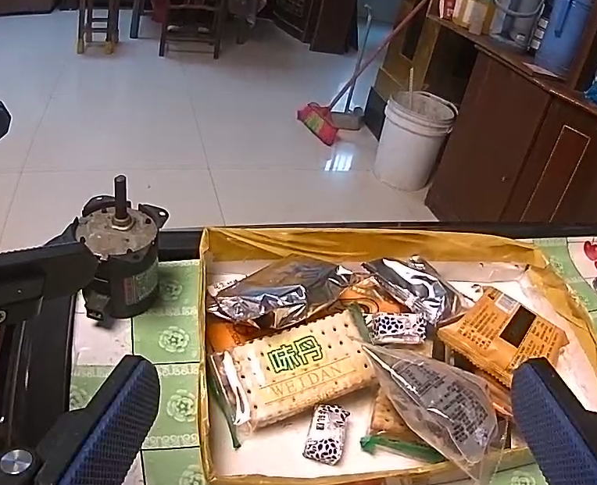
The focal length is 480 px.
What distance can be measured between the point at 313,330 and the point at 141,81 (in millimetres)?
2683

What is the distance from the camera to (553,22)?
4.593ft

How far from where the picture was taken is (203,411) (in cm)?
23.0

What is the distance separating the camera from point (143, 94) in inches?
97.07

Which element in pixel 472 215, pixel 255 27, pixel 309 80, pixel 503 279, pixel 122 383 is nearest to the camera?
pixel 122 383

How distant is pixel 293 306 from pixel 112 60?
305.1 centimetres

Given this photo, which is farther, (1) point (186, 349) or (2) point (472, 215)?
(2) point (472, 215)

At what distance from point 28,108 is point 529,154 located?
2.306 metres

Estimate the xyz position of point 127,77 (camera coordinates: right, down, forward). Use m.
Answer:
(-1.026, -0.966, 2.618)

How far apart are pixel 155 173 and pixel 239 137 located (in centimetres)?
53.1

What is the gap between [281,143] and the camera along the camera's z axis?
225.2cm

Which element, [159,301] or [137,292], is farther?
[159,301]

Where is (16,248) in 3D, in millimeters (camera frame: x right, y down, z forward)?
(-916, 26, 1373)

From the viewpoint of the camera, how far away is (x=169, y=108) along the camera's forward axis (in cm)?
235.4

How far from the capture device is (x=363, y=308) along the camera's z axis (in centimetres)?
33.0

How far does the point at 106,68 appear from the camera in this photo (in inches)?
106.11

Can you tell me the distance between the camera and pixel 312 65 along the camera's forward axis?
10.967ft

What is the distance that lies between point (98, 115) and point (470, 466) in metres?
2.346

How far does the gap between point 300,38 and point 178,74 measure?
147.3 cm

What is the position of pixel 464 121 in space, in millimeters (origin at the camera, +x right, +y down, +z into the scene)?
(641, -470, 1750)

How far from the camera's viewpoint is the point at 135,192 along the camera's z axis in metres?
1.741

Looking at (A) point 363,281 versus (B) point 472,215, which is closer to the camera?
(A) point 363,281

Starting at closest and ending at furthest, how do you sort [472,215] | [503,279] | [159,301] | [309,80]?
[159,301]
[503,279]
[472,215]
[309,80]
